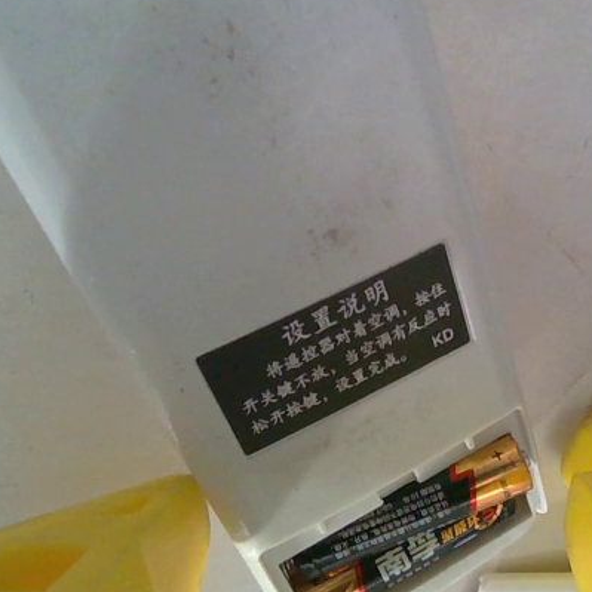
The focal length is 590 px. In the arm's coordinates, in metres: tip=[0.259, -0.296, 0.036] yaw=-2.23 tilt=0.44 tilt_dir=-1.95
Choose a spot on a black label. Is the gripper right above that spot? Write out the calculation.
Black label: at (284, 376)
Where the gripper would land: (385, 502)
Gap right in the image: about -0.014 m
Gap up in the image: about 0.027 m
Image right, in the arm's axes = (cos(yaw), sin(yaw)) = (cos(-2.23), sin(-2.23)) = (-0.612, -0.790)
Image up, in the arm's axes = (-sin(yaw), cos(yaw)) = (0.790, -0.612)
Move = gap right * image right + gap up * image up = -0.014 * (-0.612, -0.790) + 0.027 * (0.790, -0.612) = (0.030, -0.005) m
Goal = tip + move = (0.259, -0.296) + (0.030, -0.005) = (0.289, -0.301) m
Distance to move = sqrt(0.030^2 + (-0.005)^2) = 0.030 m
Lined up (within 0.02 m)? 0.030 >= 0.02, so no
